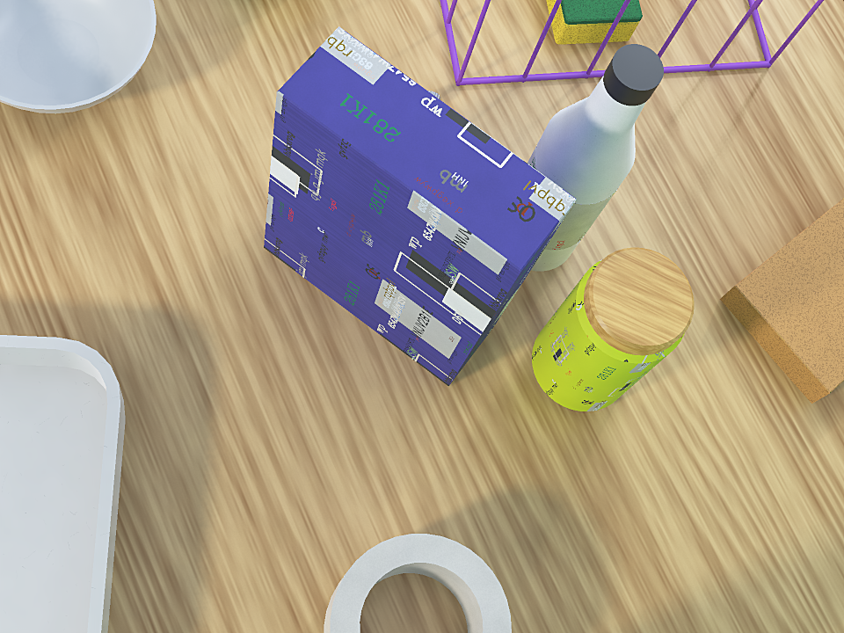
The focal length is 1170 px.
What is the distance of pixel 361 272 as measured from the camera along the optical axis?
75.6 centimetres

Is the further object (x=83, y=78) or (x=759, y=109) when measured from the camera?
(x=759, y=109)

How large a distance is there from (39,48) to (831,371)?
2.024 feet

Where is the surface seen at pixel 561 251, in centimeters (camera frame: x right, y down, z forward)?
(9.9, -4.6, 83.0)

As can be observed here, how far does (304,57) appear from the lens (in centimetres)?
89.1

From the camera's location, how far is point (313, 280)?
0.82 metres

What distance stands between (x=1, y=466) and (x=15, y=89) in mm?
271

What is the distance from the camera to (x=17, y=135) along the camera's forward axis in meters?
0.83

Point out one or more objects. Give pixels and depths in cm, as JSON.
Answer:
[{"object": "bottle", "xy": [595, 145], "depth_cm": 70.7}]

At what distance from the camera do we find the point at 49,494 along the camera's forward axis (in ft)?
2.46

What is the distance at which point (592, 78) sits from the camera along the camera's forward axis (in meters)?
0.93

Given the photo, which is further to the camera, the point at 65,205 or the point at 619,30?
the point at 619,30

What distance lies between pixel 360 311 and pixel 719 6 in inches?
16.31

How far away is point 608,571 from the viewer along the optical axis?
31.22 inches

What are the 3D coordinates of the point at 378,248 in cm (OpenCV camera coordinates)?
(-2.6, -4.1, 71.1)

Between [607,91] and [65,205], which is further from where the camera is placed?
[65,205]

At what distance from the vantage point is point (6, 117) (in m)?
0.84

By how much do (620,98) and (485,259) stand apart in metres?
0.12
